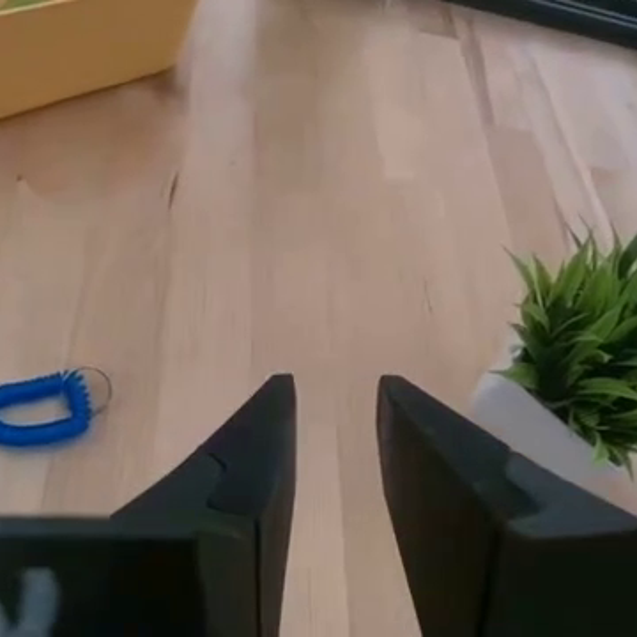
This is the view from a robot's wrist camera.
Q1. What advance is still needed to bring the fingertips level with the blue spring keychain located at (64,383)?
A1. About 5.9 inches, forward only.

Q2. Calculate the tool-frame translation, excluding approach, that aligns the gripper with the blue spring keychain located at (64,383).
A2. The in-plane displacement from the gripper axis to the blue spring keychain located at (64,383) amounts to 4.4 inches to the left and 2.7 inches down.

